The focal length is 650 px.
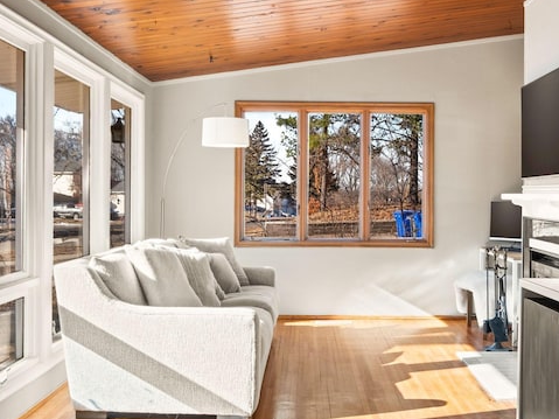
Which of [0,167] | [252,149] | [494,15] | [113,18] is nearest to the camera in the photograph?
[0,167]

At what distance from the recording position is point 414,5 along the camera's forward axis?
5114mm

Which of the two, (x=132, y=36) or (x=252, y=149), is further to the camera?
(x=252, y=149)

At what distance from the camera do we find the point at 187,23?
4.80 metres

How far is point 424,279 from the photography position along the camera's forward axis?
265 inches

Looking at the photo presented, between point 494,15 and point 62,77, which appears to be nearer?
point 62,77

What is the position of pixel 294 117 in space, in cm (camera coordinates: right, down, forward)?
(16, -97, 679)

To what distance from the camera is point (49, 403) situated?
160 inches

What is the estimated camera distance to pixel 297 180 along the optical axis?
6807 millimetres

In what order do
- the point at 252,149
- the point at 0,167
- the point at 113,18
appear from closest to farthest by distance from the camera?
the point at 0,167 < the point at 113,18 < the point at 252,149

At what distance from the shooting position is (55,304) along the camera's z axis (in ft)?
14.7

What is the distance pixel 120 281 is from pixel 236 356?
2.76ft

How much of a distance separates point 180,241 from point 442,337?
2530 mm

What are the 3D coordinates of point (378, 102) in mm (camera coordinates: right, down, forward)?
(1035, -1120, 6723)

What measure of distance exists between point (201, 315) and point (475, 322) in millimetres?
3827

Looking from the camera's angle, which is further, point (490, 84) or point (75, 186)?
point (490, 84)

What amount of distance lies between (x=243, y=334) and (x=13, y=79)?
1.99 meters

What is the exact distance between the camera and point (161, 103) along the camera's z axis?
6.81 m

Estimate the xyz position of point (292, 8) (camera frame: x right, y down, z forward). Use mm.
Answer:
(96, -1491, 4804)

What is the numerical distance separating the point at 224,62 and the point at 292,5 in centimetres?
171

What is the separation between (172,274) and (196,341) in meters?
0.65

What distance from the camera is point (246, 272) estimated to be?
231 inches

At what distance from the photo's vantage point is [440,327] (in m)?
6.36
